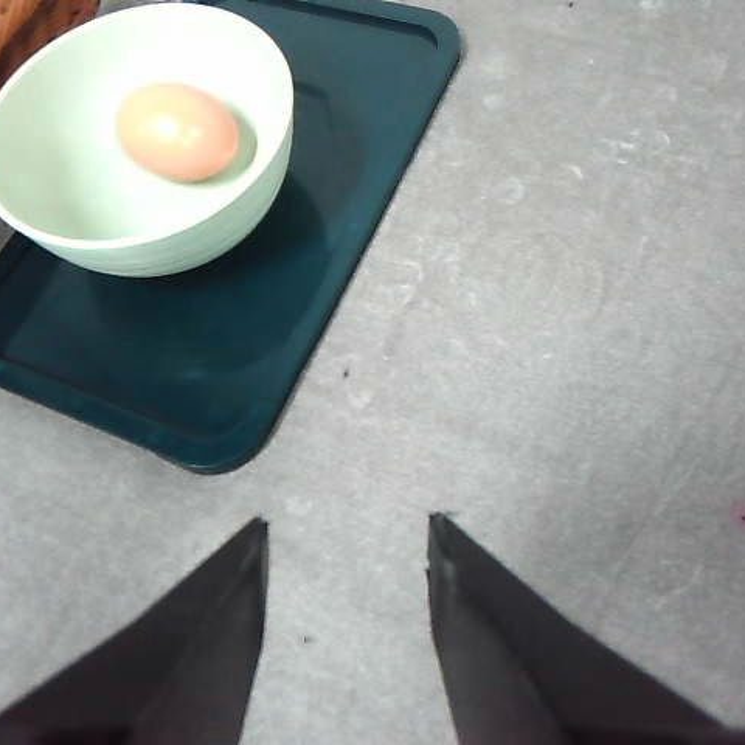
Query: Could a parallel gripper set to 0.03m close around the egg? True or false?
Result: False.
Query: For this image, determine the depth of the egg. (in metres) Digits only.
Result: 0.313
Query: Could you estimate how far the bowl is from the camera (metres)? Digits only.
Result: 0.326
